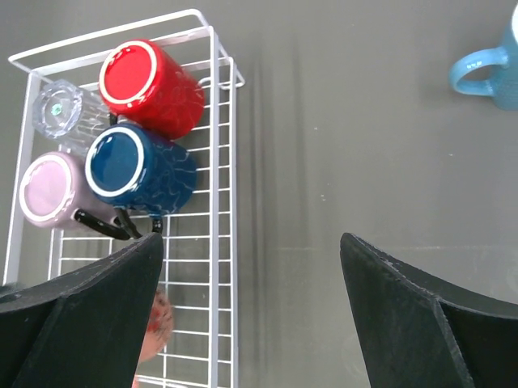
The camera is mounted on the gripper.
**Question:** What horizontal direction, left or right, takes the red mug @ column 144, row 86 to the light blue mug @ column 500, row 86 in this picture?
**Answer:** right

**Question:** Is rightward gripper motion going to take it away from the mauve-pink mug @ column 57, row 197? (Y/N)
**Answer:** Y.

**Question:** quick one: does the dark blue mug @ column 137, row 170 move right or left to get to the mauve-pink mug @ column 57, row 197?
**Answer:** left

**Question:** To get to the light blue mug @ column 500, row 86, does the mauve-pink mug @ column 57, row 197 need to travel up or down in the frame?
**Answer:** up

